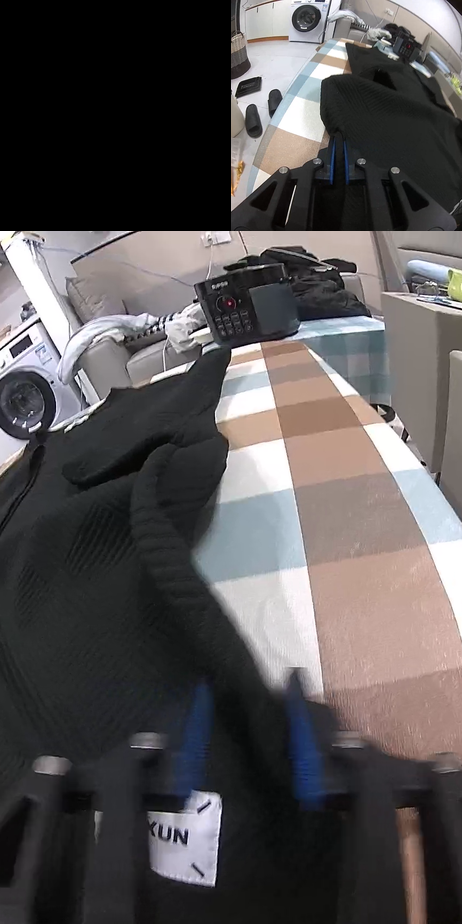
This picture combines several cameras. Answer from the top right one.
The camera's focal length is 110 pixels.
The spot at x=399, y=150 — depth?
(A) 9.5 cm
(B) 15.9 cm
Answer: B
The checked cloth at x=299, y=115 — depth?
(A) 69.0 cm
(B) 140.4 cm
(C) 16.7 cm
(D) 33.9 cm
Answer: C
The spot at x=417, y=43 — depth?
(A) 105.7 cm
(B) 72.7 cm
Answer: B
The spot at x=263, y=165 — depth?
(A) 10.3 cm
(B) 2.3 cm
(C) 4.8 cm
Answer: A
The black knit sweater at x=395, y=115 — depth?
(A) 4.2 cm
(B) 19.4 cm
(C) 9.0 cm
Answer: B
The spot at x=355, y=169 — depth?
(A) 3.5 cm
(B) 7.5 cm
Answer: B
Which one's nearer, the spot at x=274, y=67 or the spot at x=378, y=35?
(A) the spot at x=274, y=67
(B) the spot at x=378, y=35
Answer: A
